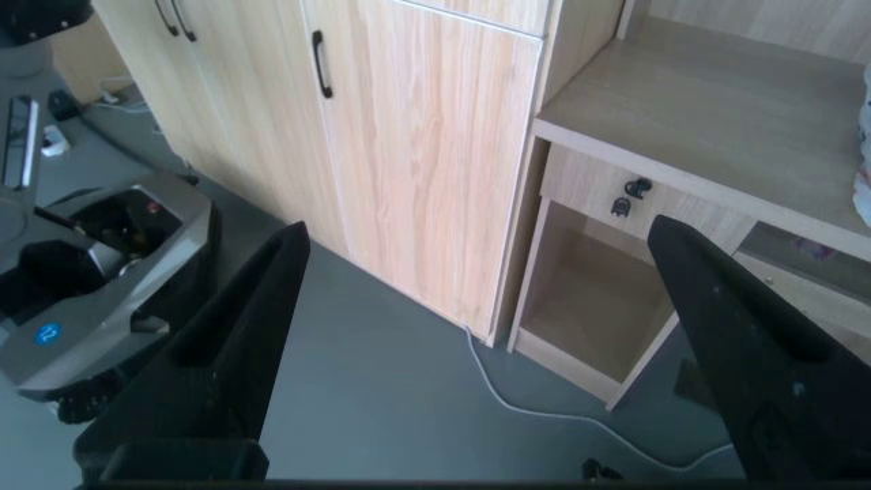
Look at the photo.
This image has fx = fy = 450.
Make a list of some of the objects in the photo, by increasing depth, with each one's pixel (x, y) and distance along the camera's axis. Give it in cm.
- light wood cabinet: [734, 121], 63.9 cm
- light wood cabinet: [428, 112], 73.8 cm
- light wood cabinet: [253, 56], 90.1 cm
- light wood cabinet: [162, 64], 112.8 cm
- light wood cabinet: [85, 55], 164.3 cm
- white cable: [138, 108], 171.1 cm

